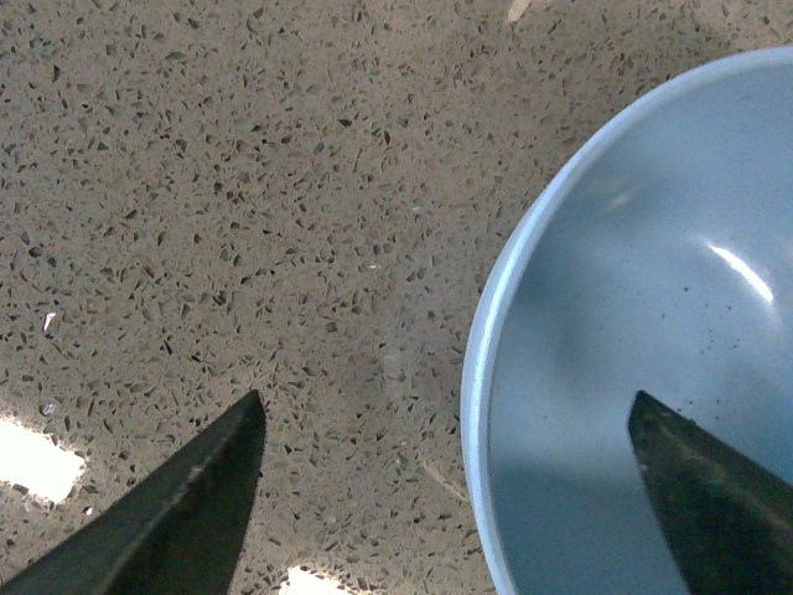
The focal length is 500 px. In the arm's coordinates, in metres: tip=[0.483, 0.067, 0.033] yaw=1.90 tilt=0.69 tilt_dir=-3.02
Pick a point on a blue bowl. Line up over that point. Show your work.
Blue bowl: at (642, 278)
Where the gripper would land: (439, 408)
Gap right in the image ~ 0.063 m
Gap up in the image ~ 0.035 m
Image right, in the arm's axes = (cos(yaw), sin(yaw)) = (cos(1.90), sin(1.90)) = (-0.323, 0.946)
Image up, in the arm's axes = (-sin(yaw), cos(yaw)) = (-0.946, -0.323)
Move = gap right * image right + gap up * image up = 0.063 * (-0.323, 0.946) + 0.035 * (-0.946, -0.323) = (-0.053, 0.048) m
Target = tip + move = (0.483, 0.067) + (-0.053, 0.048) = (0.430, 0.115) m
Length of the move = sqrt((-0.053)**2 + 0.048**2) = 0.072 m
Lined up before the move (within 0.02 m)? 0.072 >= 0.02, so no
